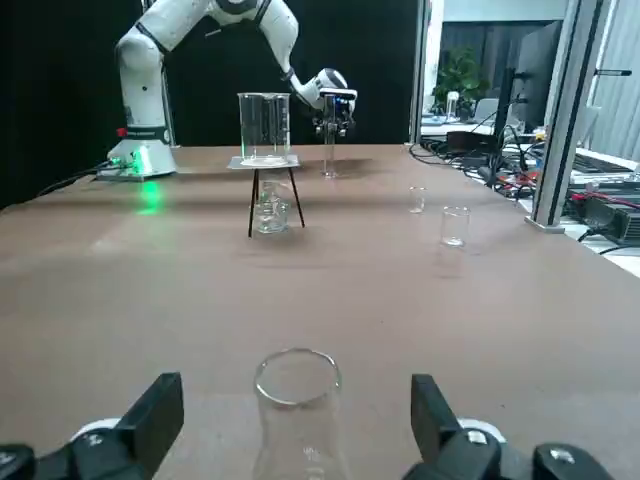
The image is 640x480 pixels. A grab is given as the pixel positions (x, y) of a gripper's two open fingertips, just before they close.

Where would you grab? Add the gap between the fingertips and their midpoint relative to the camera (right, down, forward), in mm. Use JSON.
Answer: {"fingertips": [[245, 402], [350, 398]], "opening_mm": 90, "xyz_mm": [-20, 135, 329]}

